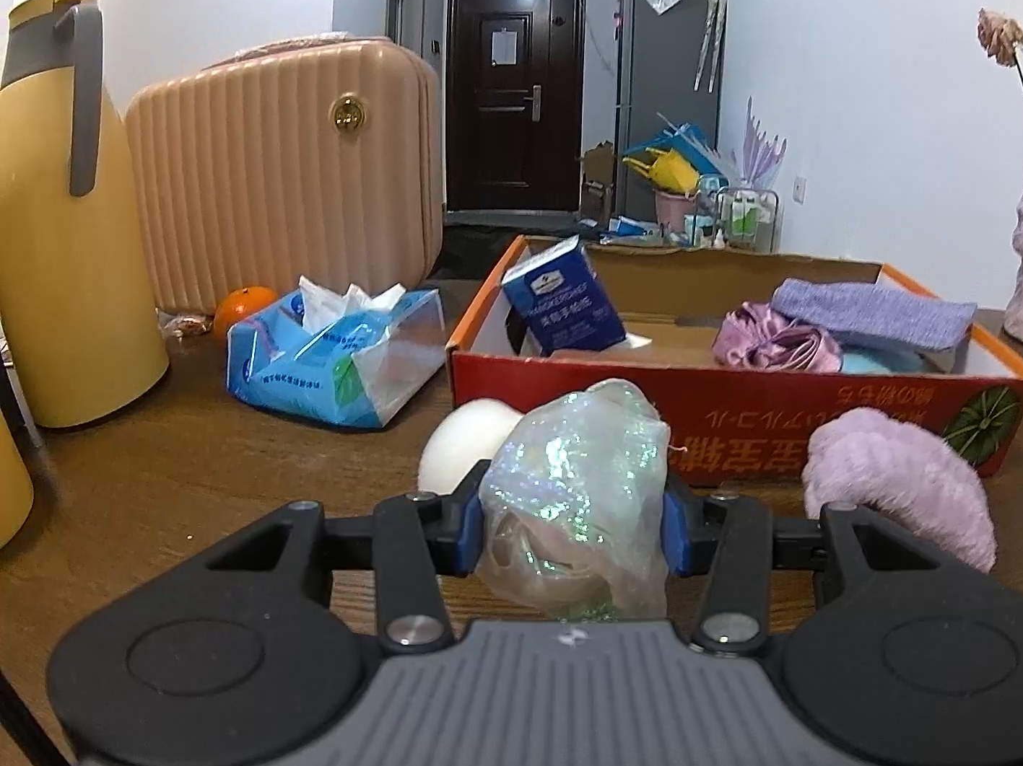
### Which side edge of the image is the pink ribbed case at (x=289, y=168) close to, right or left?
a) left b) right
a

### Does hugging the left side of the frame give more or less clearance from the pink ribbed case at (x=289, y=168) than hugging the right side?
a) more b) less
b

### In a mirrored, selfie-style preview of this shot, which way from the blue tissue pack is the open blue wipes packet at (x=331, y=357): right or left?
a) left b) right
b

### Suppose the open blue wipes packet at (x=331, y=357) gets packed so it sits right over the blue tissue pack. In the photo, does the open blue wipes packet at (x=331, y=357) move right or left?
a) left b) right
b

